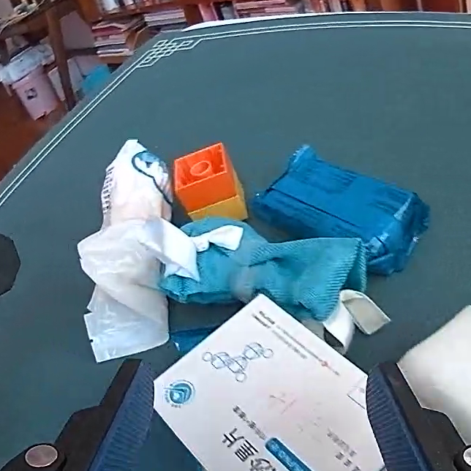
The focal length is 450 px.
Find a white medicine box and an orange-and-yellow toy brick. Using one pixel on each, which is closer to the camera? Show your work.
White medicine box: at (276, 440), depth ≈ 13.9 cm
Orange-and-yellow toy brick: at (205, 181), depth ≈ 24.8 cm
Comparison: 13.9 < 24.8
Closer: white medicine box
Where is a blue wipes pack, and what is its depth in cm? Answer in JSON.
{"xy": [340, 200], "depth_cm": 23.0}
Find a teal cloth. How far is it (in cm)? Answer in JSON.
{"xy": [265, 268], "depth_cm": 20.0}
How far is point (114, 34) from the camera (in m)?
1.88
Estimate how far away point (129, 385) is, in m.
0.10
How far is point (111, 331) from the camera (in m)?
0.23
